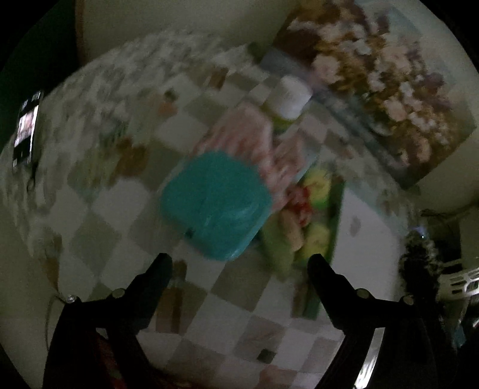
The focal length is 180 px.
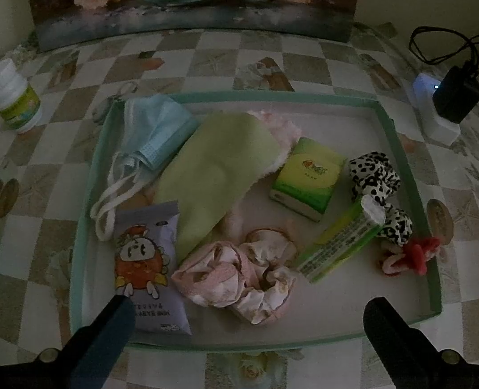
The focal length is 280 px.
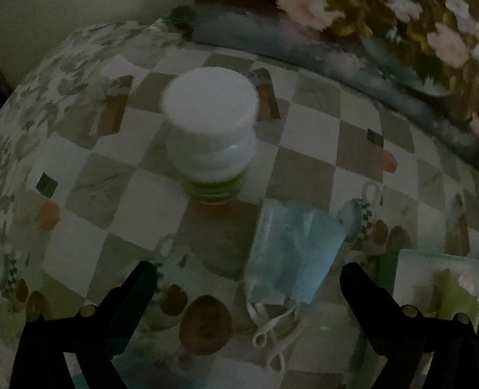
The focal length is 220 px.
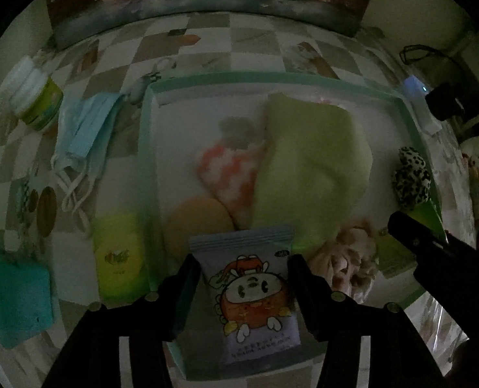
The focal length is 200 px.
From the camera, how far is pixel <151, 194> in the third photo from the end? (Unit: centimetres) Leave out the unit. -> 21.5
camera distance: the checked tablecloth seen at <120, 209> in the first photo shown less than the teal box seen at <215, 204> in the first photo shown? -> No
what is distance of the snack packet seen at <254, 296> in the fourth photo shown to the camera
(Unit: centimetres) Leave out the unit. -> 10.1
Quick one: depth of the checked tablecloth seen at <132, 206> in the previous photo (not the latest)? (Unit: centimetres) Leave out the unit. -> 17.9
